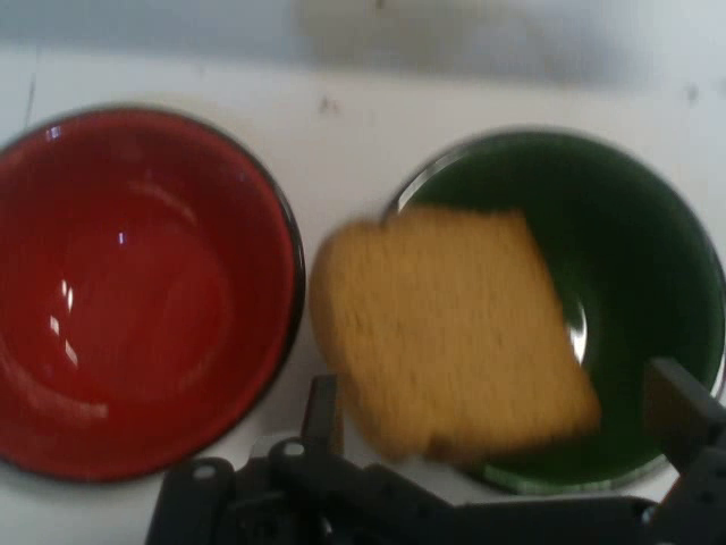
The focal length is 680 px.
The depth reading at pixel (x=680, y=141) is 37.0 cm.
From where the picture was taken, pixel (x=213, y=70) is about 37.3 cm away.
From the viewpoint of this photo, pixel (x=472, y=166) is 29.8 cm away.
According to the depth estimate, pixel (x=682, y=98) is 37.7 cm from the camera.
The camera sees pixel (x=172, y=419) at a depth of 30.7 cm.
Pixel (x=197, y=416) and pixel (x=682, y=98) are 30.2 cm apart.
